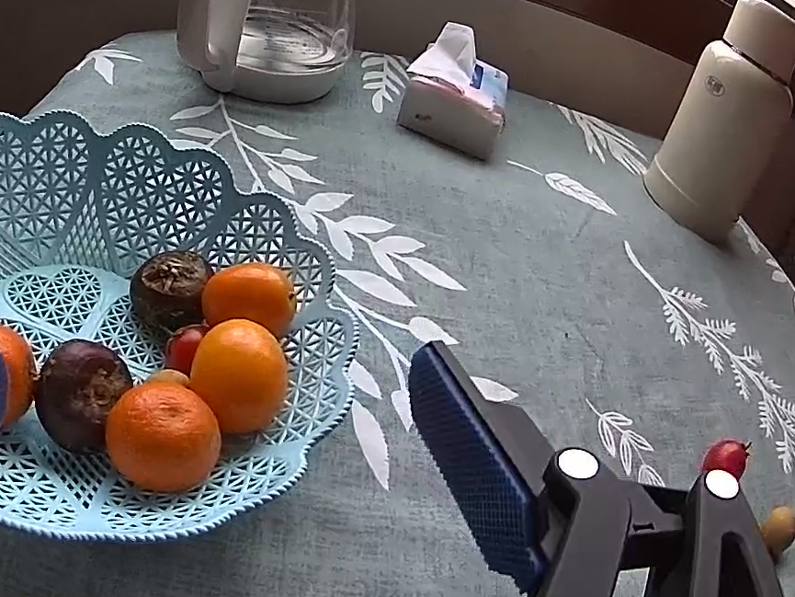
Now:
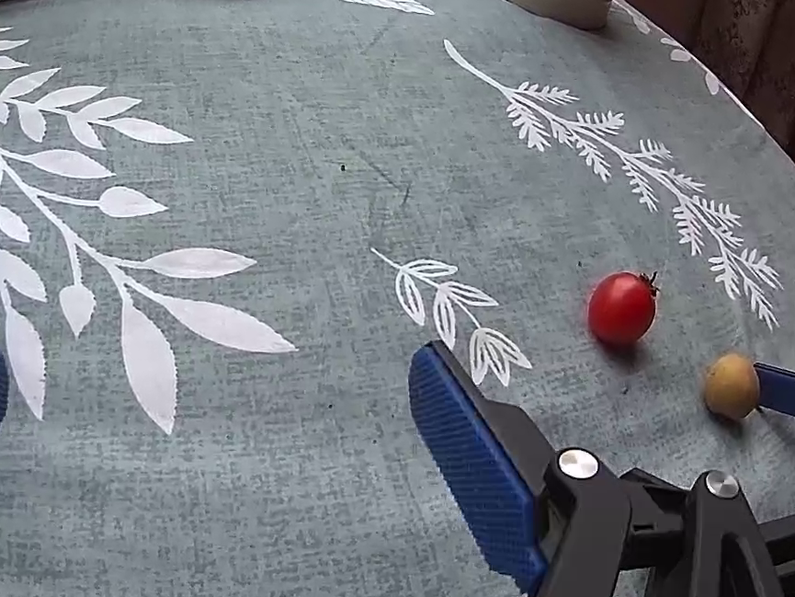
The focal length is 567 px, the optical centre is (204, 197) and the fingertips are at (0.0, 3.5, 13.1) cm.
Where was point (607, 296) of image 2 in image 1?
[718, 454]
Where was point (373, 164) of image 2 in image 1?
[583, 335]
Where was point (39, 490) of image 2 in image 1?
[395, 542]
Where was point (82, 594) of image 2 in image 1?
out of view
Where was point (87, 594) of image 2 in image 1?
out of view
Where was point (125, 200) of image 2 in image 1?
[428, 330]
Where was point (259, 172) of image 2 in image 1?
[513, 326]
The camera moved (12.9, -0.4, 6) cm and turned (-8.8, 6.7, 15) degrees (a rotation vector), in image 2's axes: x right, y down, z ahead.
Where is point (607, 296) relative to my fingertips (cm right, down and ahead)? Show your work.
In image 1: (718, 454)
Lens distortion: too large to triangulate
Estimated depth ≈ 17.7 cm
Right of the camera ≈ 15.7 cm
Down from the camera ≈ 3.8 cm
Offset = (right, down, depth) - fingertips = (15.7, 3.8, 17.7) - (0.0, 3.5, 13.1) = (15.7, 0.3, 4.6) cm
Between the fingers? no
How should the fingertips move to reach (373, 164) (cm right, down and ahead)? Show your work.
In image 1: (583, 335)
Lens distortion: too large to triangulate
Estimated depth ≈ 25.7 cm
Right of the camera ≈ 7.9 cm
Down from the camera ≈ -1.6 cm
Offset = (right, down, depth) - fingertips = (7.9, -1.6, 25.7) - (0.0, 3.5, 13.1) = (7.9, -5.1, 12.6) cm
Between the fingers? no
